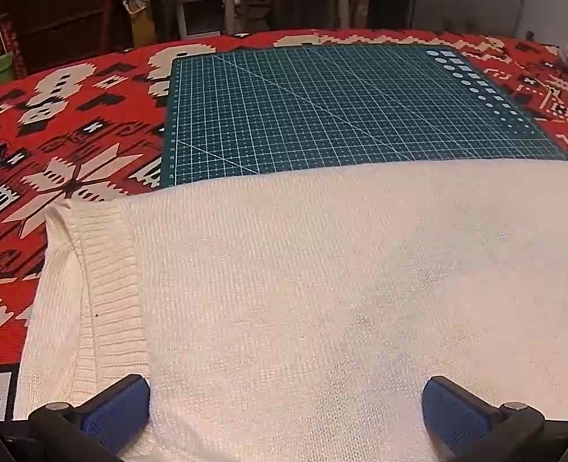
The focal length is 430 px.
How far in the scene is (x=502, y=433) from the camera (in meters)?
0.08

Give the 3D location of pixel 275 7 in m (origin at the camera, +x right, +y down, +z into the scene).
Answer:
(-0.036, -0.901, 1.529)

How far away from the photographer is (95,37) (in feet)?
4.76

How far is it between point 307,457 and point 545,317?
12.7cm

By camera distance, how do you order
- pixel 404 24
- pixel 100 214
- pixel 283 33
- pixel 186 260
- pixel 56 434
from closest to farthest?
pixel 56 434 < pixel 186 260 < pixel 100 214 < pixel 283 33 < pixel 404 24

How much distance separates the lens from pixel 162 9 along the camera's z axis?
1.39m

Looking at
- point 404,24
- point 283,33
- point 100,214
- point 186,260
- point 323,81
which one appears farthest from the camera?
point 404,24

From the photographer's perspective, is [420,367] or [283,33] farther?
[283,33]

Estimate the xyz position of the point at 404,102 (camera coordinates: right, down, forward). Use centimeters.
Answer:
(9.6, -10.5, 32.3)

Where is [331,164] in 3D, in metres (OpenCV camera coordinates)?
(0.029, -0.042, 0.262)

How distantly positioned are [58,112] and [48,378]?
274 millimetres

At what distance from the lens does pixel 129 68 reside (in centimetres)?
39.1

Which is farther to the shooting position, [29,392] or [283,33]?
[283,33]

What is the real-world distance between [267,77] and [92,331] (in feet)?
0.87

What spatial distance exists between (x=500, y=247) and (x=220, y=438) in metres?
0.16

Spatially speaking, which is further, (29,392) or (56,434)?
(29,392)

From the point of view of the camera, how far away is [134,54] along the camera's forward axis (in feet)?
1.38

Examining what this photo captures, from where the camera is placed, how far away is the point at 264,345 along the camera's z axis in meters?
0.16

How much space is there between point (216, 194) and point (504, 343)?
0.16m

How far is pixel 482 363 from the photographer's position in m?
0.15

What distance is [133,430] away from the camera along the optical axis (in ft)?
0.41

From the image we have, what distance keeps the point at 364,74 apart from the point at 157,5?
132.4cm

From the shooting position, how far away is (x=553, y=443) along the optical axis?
0.07 m
